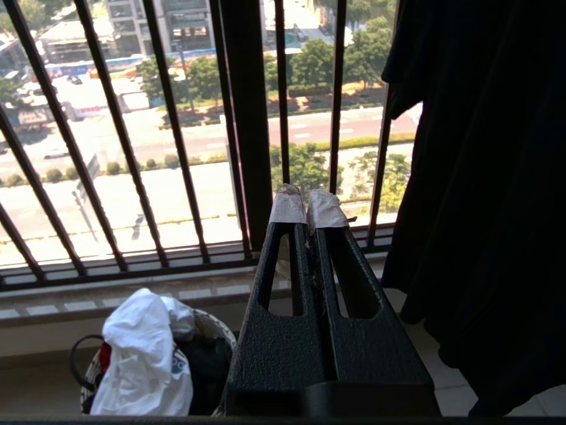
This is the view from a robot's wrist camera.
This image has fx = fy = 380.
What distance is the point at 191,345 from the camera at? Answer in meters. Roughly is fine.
~0.92 m
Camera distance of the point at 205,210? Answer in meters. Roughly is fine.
~1.09 m
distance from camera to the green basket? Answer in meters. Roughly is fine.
Green basket not found
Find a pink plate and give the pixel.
No pink plate in this image
